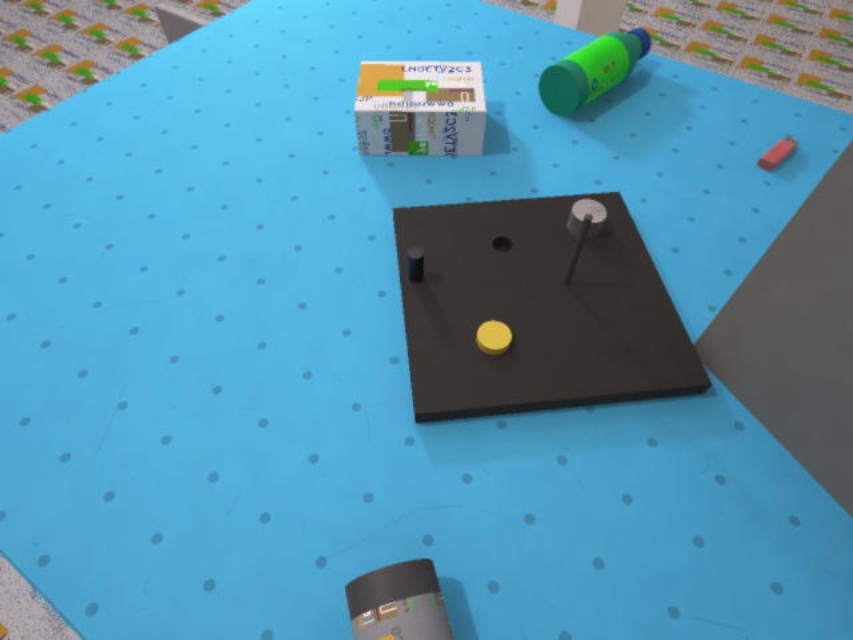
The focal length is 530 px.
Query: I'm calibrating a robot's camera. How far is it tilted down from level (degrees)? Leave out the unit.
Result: 55
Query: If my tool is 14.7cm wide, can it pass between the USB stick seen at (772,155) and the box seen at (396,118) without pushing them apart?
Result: Yes
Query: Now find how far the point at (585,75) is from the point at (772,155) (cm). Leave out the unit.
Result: 18.1
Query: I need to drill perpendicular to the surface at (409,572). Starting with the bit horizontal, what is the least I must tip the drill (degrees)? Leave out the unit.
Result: 65
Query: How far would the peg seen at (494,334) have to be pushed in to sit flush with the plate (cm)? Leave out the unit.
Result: 0.7
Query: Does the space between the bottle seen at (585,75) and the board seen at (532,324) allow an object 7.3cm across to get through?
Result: Yes
